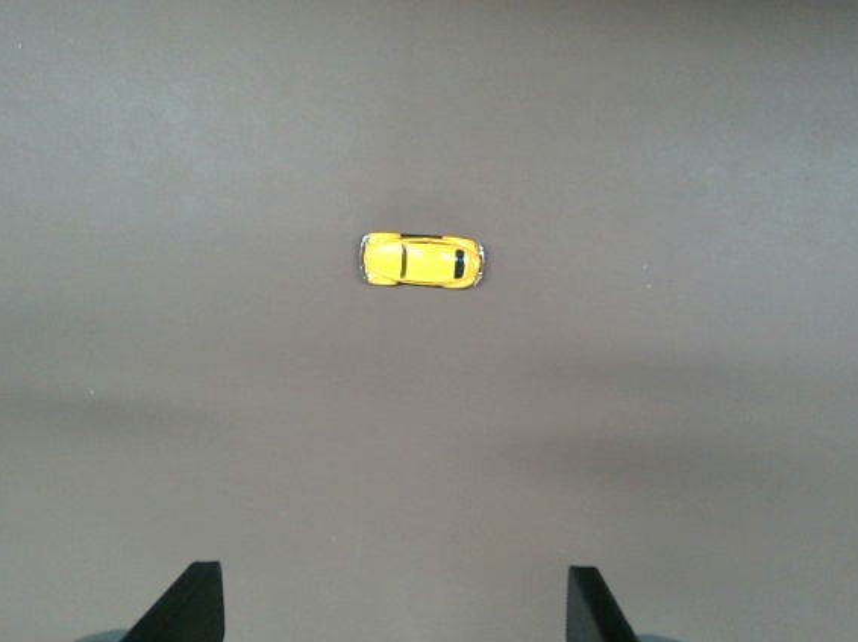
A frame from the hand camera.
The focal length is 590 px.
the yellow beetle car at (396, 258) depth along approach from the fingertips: 0.363 meters.
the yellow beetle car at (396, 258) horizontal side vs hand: Left.
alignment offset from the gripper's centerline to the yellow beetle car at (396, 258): Left by 0.023 meters, up by 0.112 meters.
